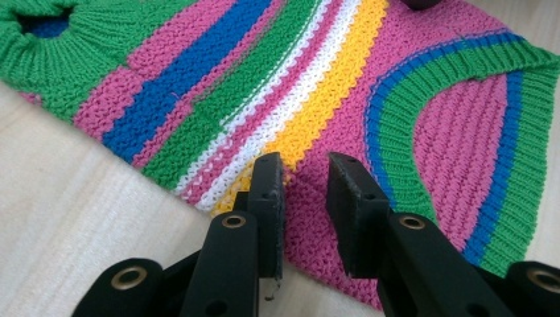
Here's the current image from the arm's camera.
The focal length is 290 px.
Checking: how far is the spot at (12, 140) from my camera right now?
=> It's roughly 11.0cm from the lens.
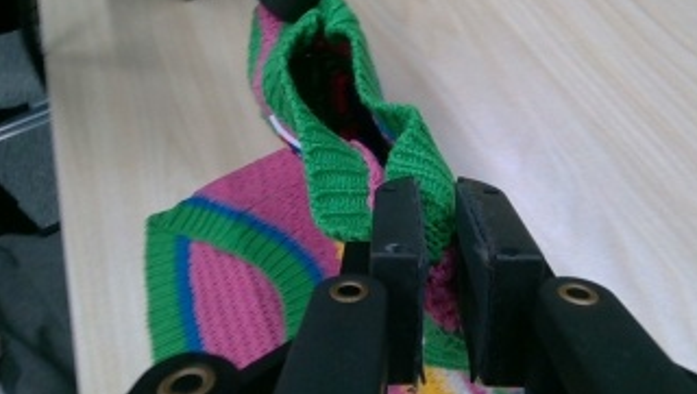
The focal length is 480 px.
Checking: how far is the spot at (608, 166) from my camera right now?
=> It's roughly 23.0cm from the lens.
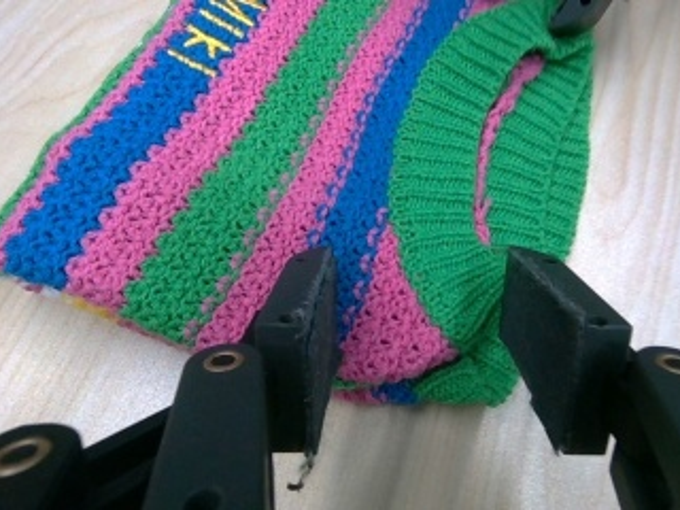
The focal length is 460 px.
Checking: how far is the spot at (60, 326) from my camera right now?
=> It's roughly 12.6cm from the lens.
